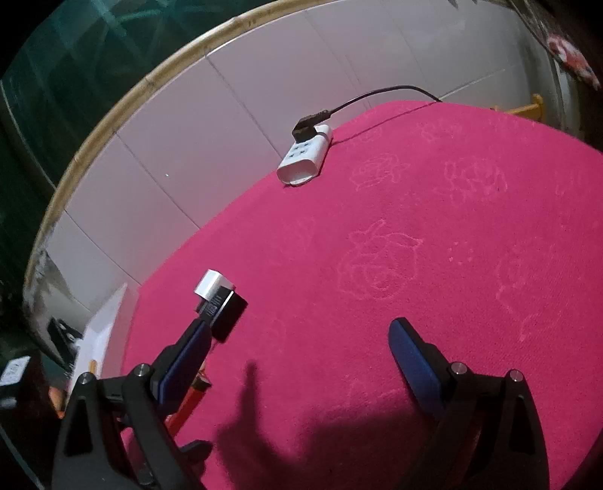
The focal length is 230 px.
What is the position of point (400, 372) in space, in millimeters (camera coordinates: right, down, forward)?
(50, 59, 97)

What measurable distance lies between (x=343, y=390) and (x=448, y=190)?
0.525 ft

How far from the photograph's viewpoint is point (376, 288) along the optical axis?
13.8cm

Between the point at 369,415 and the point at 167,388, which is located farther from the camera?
the point at 369,415

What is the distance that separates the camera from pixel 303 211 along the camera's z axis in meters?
0.244

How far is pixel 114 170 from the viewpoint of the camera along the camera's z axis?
29.2 centimetres

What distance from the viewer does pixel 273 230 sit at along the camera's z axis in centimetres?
25.2

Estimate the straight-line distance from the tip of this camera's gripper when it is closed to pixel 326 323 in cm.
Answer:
2.1

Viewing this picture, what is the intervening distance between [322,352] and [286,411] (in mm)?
42

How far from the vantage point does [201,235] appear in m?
0.379

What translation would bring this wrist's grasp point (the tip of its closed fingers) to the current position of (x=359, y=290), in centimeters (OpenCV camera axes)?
(3.8, -1.3, 1.5)

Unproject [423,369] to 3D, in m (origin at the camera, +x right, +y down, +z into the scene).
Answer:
(0.046, 0.043, 0.070)

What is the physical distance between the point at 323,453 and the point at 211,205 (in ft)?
1.289

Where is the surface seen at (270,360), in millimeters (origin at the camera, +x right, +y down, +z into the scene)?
(-19, 71, 144)

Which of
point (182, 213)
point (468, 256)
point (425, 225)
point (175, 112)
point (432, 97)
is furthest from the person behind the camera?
point (182, 213)

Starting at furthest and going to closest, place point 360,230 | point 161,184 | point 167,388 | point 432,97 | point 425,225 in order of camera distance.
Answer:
1. point 161,184
2. point 432,97
3. point 360,230
4. point 425,225
5. point 167,388

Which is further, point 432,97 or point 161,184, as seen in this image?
point 161,184

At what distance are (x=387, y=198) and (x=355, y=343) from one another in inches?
4.87

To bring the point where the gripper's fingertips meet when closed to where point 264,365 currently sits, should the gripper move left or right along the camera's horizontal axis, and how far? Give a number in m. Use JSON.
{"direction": "left", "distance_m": 0.025}

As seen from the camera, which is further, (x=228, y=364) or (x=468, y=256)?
(x=228, y=364)

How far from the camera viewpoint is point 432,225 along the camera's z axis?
14.1 centimetres

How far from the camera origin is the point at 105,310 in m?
0.378

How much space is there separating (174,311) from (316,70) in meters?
0.439

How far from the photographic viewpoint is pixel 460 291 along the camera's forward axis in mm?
104

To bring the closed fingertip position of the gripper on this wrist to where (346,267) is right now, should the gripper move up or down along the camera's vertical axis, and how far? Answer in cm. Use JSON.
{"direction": "up", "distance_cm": 2.7}

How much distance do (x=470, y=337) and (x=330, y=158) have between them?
0.277 m

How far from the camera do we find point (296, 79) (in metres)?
0.313
